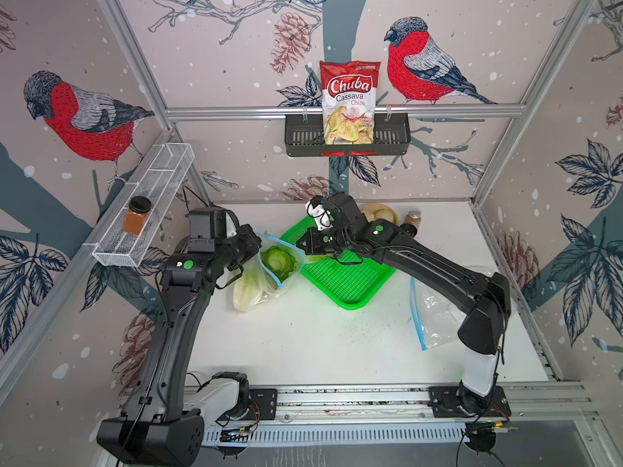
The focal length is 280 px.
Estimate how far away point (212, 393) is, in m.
0.55
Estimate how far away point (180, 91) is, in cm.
91.8
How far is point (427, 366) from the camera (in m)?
0.82
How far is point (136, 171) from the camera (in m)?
0.82
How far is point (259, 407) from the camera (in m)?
0.74
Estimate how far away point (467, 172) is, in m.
1.21
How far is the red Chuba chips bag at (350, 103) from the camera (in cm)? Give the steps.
Real size ≈ 24.5 cm
Endpoints: (350, 62), (350, 144)
Apparent size = 144 - 62 = 82 px
Depth = focal length × real size / apparent size = 280 × 24.5 / 82 = 83.7 cm
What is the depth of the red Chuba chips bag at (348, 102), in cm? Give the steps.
Real size ≈ 16.8 cm
Endpoints: (321, 102), (375, 102)
Apparent size = 375 - 321 = 54 px
Depth = focal length × real size / apparent size = 280 × 16.8 / 54 = 87.1 cm
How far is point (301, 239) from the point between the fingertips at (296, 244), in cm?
3.2
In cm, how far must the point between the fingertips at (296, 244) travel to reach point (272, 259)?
10.9
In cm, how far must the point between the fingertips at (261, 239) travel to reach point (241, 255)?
12.5
